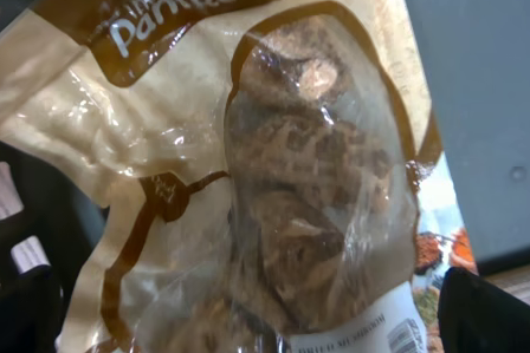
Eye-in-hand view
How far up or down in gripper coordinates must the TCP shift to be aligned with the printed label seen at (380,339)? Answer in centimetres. down by 2.9 centimetres
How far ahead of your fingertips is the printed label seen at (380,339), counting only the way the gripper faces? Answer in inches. 0.3 inches
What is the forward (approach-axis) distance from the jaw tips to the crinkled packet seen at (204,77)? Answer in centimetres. 5.4 centimetres
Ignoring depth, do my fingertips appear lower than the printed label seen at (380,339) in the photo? no
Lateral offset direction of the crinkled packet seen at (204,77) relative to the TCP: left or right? left
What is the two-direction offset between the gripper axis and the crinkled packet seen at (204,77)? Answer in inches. left by 0.5 inches, up by 1.5 inches
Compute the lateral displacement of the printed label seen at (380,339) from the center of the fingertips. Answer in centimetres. right by 4.2 centimetres
